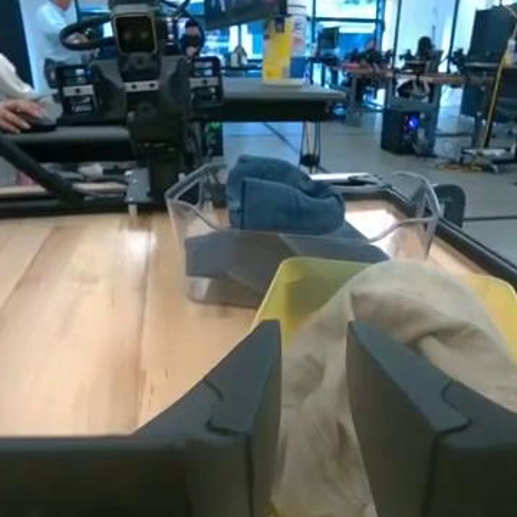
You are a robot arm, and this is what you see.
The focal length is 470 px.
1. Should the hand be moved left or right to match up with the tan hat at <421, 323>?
right
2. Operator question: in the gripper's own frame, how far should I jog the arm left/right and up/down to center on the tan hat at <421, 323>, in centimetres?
right 7.0 centimetres; down 6.6 centimetres
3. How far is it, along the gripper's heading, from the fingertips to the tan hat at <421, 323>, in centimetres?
13.2 centimetres
